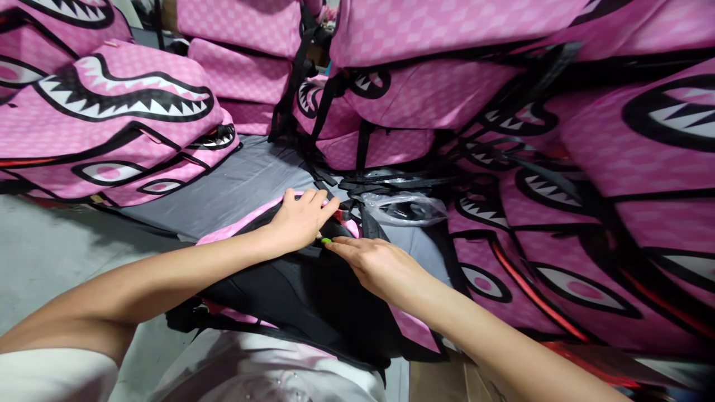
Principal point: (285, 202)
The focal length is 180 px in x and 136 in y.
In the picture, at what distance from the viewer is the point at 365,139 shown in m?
0.445

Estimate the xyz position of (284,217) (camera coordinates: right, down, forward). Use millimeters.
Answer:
(-2, 30, 258)

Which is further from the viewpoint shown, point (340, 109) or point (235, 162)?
point (235, 162)

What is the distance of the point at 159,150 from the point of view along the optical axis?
1.212ft

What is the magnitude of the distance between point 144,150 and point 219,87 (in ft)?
1.218

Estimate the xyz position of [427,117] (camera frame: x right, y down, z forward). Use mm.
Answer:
(320, -254, 400)

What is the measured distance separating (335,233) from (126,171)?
0.444m

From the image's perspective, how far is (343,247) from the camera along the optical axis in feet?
0.777

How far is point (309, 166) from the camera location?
1.990 feet

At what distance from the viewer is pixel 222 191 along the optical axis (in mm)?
513

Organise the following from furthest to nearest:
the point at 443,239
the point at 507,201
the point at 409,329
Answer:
1. the point at 443,239
2. the point at 507,201
3. the point at 409,329

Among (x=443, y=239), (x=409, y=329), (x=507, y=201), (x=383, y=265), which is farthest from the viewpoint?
(x=443, y=239)

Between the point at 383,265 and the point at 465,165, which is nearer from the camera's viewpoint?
the point at 383,265

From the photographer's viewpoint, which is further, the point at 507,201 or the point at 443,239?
the point at 443,239

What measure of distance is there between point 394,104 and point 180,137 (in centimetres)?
46.5

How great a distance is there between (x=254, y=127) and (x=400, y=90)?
18.98 inches

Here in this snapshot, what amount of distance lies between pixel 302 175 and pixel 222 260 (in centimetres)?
46.2

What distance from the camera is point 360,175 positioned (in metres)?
0.571

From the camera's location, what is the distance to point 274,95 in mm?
565

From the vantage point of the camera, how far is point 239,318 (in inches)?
13.46

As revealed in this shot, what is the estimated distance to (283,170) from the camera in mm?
603

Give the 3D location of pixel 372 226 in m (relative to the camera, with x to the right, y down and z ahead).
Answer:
(0.152, 0.057, 0.311)

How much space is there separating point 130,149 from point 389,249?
1.553 feet
